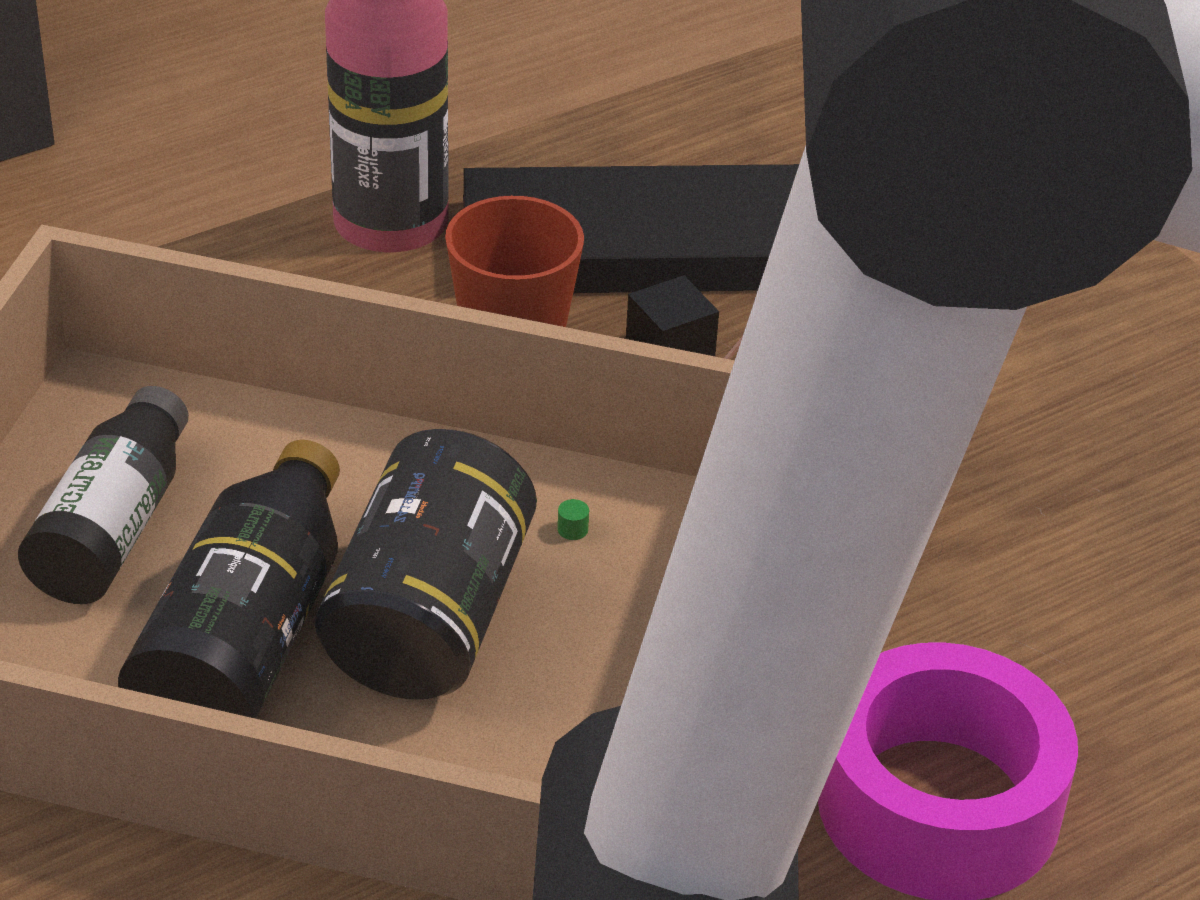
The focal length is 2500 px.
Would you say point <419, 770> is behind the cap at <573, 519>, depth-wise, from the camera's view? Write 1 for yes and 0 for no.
0
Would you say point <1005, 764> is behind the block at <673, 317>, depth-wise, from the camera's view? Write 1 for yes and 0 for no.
0
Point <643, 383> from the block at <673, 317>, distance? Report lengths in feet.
0.3 feet
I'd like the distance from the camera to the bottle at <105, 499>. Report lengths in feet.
3.9 feet
